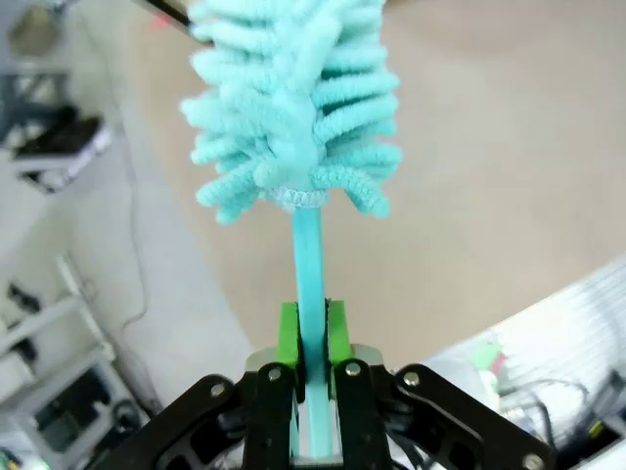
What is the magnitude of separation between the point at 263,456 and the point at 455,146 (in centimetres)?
39.9

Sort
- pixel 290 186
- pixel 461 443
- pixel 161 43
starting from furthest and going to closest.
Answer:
pixel 161 43 > pixel 290 186 > pixel 461 443

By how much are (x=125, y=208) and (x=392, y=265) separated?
33.1cm

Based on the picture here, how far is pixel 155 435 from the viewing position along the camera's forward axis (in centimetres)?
7.8

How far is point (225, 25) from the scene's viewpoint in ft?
0.306

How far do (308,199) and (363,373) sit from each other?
0.056 meters

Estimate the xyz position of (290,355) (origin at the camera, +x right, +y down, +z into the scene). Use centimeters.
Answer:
(-0.9, 3.8, 11.5)

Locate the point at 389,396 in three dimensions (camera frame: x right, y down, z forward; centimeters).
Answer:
(2.2, 4.7, 9.9)

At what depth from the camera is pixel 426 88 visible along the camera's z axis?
388 millimetres

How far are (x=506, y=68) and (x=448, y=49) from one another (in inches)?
2.97

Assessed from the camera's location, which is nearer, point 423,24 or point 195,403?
point 195,403

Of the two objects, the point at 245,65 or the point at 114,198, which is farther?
the point at 114,198

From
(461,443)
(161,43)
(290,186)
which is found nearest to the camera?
(461,443)

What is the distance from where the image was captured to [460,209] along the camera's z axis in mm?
400

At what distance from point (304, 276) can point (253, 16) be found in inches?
3.38

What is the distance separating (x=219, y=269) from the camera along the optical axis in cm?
42.0

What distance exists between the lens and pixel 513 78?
357 millimetres

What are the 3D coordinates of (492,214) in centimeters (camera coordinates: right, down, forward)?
(21.1, -3.2, 39.1)

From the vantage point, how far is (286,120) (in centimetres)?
9.7

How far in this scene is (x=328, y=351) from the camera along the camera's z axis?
0.125 metres

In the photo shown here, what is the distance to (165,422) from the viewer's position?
0.083 meters

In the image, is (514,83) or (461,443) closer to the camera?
(461,443)

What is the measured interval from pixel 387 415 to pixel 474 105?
389 millimetres
